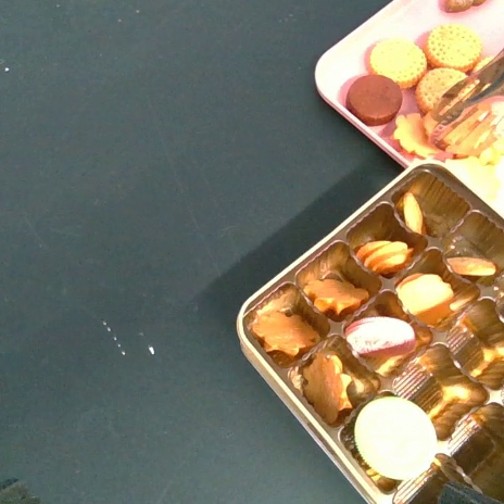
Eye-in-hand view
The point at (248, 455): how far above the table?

It's 0 millimetres up.

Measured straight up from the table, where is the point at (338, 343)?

It's 45 millimetres up.

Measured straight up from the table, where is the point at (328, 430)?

Its height is 57 millimetres.

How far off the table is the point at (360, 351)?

It's 40 millimetres up.

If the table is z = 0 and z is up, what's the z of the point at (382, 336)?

It's 43 millimetres up.

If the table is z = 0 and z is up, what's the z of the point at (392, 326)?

It's 46 millimetres up.

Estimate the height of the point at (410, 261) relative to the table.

Its height is 45 millimetres.

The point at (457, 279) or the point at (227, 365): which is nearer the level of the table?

The point at (227, 365) is lower.

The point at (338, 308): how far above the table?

It's 41 millimetres up.

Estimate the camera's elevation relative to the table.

It's 340 millimetres up.

